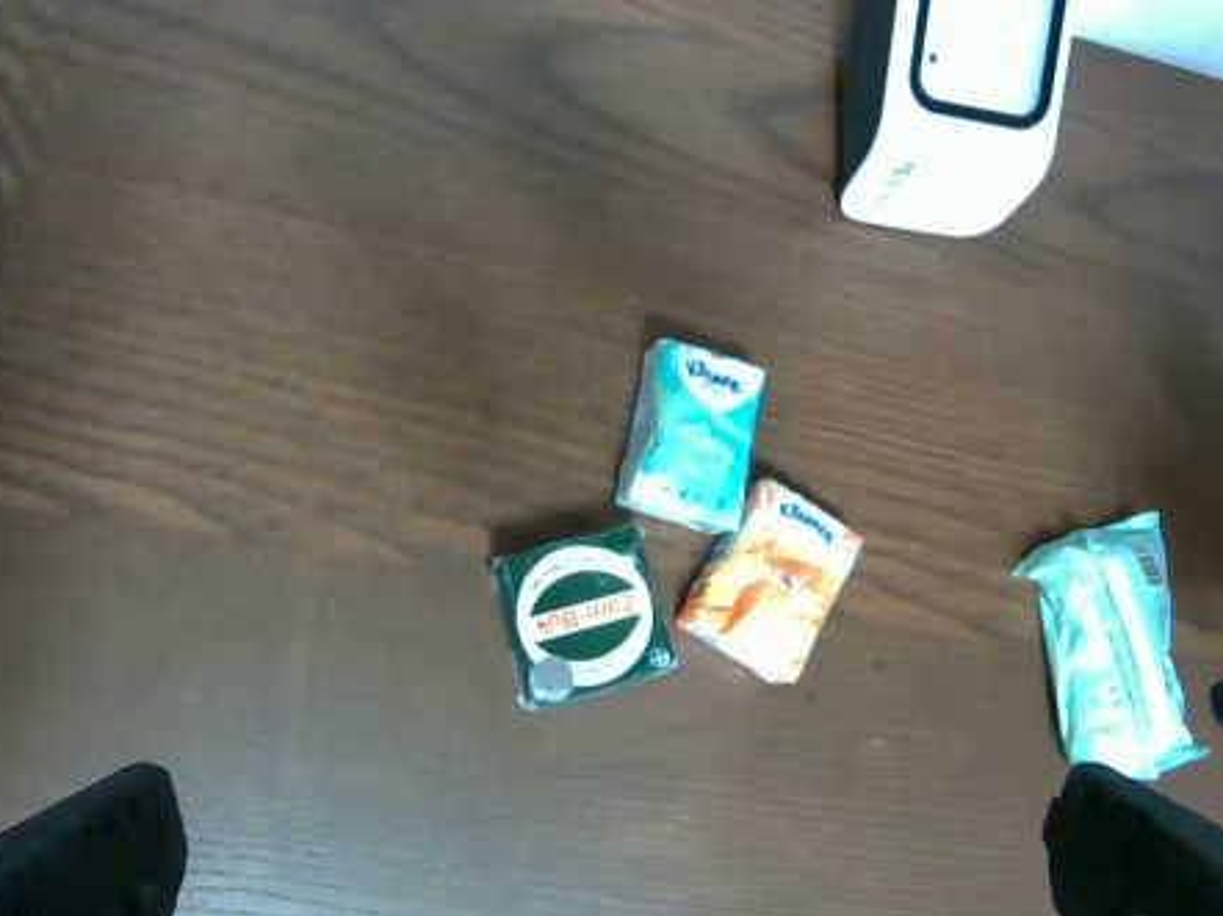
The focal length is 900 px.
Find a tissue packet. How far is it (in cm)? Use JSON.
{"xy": [1094, 571], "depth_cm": 41.8}
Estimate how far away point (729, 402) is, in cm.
38.7
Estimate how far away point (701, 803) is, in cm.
38.3
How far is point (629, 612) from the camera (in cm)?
36.7
